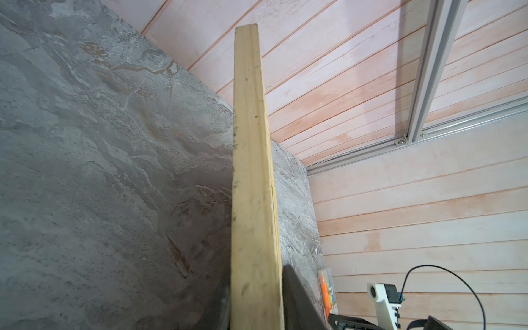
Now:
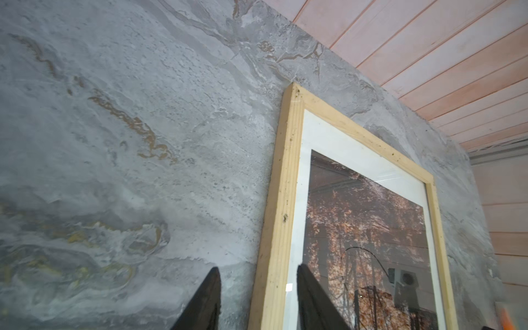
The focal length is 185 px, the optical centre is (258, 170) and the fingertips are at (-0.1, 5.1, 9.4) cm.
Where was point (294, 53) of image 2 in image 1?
[139, 65]
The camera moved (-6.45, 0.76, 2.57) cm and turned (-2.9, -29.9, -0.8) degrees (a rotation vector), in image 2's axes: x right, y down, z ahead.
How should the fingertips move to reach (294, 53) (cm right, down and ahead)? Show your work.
Match in image 1: (139, 65)
Lens distortion: small
Without the rotation = (139, 65) rotated by (2.9, 29.9, 0.8) degrees = (249, 69)
Shift in x = 249 - 294 = -45 px
Pixels from centre = 249 - 258 = -9 px
Depth = (focal length * move right - pixels from centre * move ahead) / shift = (185 * (-6.45) - (-9) * 2.57) / (-45) = (-1193.25 - (-23.13)) / (-45) = -1170.12 / (-45) = 26.0 cm
Right of the camera: about 5.1 cm
Down from the camera: about -15.4 cm
Offset = (right, down, depth) - fingertips = (5.1, -15.4, 26.0) - (-0.1, 5.1, 9.4) = (5.2, -20.5, 16.6) cm
Between the fingers? no
